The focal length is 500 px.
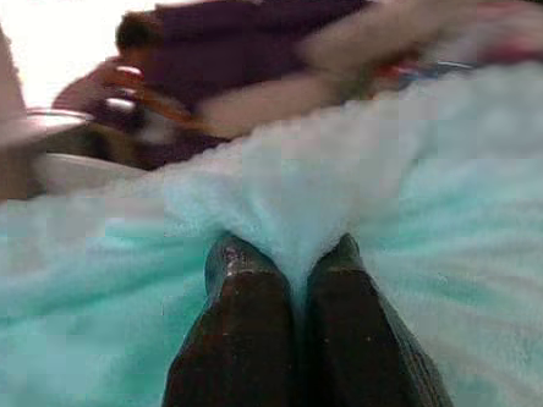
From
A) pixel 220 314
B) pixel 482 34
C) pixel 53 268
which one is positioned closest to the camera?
pixel 220 314

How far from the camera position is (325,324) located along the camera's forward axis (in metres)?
0.068

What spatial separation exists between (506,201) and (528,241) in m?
0.012

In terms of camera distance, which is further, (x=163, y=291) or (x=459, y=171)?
(x=459, y=171)

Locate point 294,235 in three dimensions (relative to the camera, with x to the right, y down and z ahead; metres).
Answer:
(0.004, 0.006, 0.086)

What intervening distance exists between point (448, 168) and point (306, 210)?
0.180ft

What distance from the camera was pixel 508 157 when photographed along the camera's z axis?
0.446ft

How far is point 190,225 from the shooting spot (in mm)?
100

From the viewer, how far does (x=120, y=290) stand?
108 millimetres

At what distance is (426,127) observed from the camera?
13.8 cm

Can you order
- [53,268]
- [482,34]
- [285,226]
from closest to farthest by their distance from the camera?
[285,226]
[53,268]
[482,34]

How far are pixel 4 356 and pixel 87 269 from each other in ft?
0.095

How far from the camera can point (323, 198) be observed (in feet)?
0.337

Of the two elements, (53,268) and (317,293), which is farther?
(53,268)

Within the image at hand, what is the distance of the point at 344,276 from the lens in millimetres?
77

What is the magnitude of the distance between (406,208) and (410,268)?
0.015 metres

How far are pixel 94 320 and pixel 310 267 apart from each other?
0.179 ft

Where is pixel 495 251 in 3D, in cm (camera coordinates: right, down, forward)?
(5.4, 1.2, 12.2)

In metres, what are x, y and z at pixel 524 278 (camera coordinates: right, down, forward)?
(0.058, 0.017, 0.117)

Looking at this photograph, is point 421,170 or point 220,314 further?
point 421,170

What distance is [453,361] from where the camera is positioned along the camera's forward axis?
0.322 ft

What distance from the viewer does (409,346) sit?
6.6cm

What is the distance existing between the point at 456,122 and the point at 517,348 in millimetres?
66
